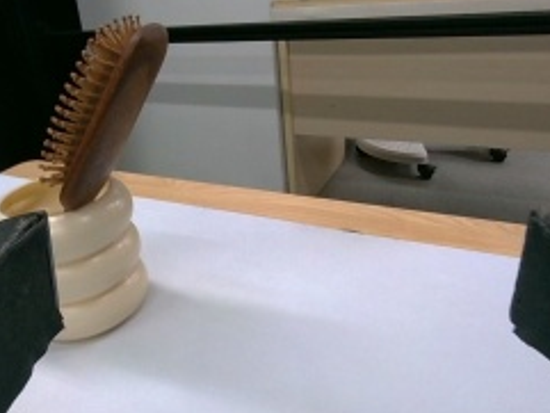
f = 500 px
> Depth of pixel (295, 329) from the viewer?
0.349 metres
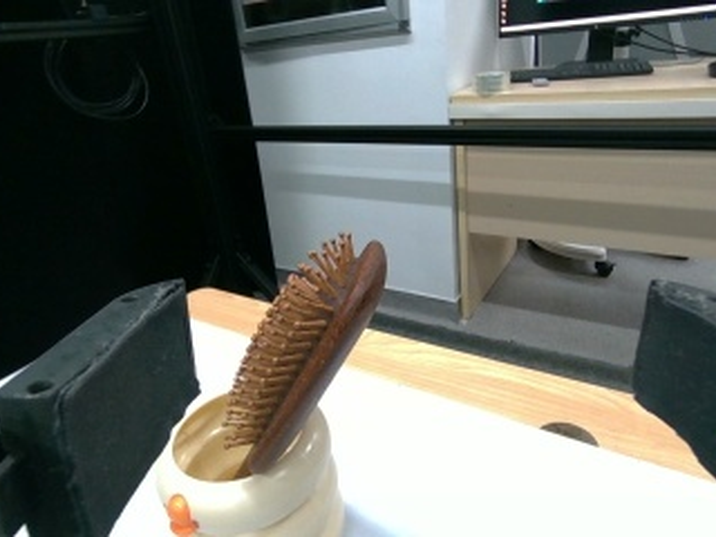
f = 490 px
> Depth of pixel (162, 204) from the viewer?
1.578 metres
